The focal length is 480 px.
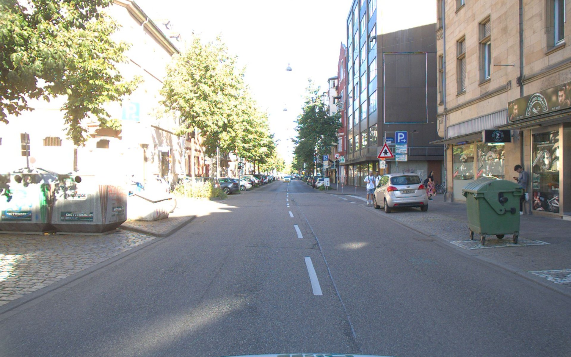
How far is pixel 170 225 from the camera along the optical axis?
46.7 ft

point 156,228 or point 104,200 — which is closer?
point 104,200

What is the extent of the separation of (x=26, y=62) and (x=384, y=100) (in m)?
40.5

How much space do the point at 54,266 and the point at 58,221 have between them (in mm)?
4567

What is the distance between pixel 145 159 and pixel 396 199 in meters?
24.7

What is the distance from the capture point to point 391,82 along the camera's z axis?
149 feet

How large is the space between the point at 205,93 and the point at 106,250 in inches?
951

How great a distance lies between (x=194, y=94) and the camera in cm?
3460

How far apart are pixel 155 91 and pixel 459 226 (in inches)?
1268

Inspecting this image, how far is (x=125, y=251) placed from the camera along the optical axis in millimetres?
9874

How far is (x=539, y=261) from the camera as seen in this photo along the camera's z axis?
8.62 meters

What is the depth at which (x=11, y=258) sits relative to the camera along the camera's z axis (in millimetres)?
8623

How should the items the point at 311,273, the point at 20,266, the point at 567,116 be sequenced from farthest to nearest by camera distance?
the point at 567,116, the point at 20,266, the point at 311,273

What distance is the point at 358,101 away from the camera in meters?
57.7

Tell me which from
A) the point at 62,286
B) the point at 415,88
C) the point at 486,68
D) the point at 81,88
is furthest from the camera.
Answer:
the point at 415,88

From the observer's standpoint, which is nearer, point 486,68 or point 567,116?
point 567,116

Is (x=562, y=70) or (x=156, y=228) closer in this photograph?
(x=156, y=228)

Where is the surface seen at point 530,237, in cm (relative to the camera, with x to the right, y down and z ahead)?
(580, 143, 1161)

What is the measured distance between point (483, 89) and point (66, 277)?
60.4ft

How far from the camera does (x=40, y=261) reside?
8.52 m

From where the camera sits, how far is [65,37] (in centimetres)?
848

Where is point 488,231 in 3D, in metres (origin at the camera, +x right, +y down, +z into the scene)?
(4.55, 1.23, 11.03)

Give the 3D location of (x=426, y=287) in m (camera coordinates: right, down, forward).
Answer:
(1.91, 1.50, 6.73)
